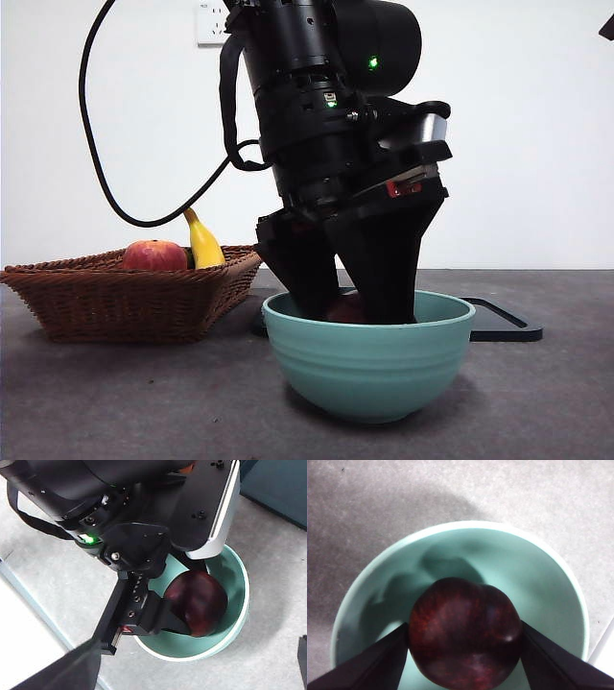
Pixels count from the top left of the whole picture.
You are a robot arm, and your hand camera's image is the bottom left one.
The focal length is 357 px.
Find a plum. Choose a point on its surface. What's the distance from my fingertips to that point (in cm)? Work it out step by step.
Where the fingertips would meet: pixel (201, 648), depth ≈ 12.3 cm
Plum: pixel (197, 602), depth ≈ 29.3 cm
Forward = object depth − fingertip depth = 29.3 − 12.3 = 17.0 cm
Right of the fingertips ≈ -0.3 cm
Down from the fingertips ≈ 0.4 cm
Total distance = √(forward² + right² + down²) = √(17.0² + (-0.3)² + 0.4²) = 17.0 cm
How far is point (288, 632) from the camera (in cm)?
33.3
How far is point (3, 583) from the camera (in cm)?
48.7
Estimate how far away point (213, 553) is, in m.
0.190
